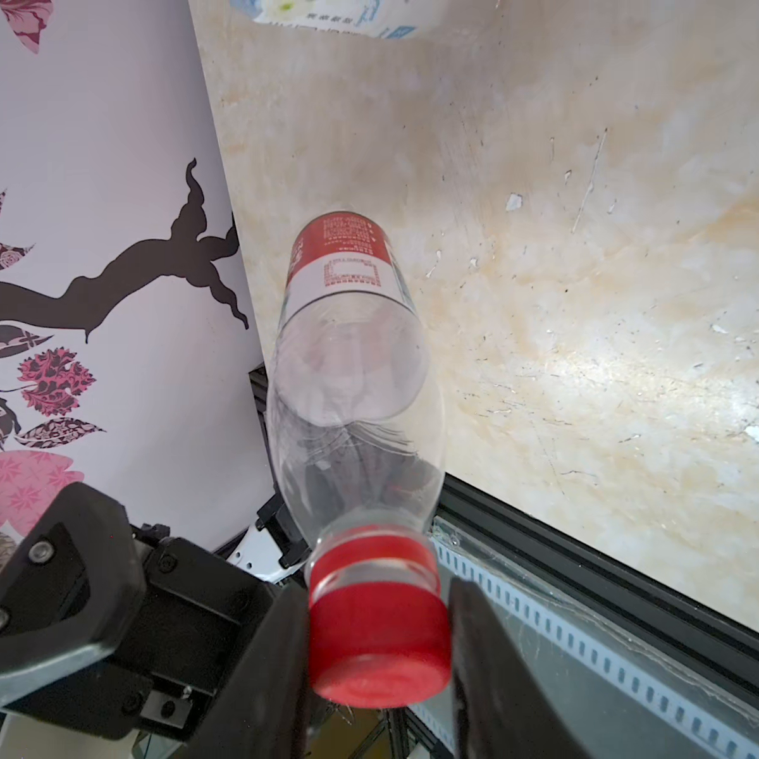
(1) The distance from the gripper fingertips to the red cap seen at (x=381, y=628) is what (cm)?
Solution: Approx. 1.6 cm.
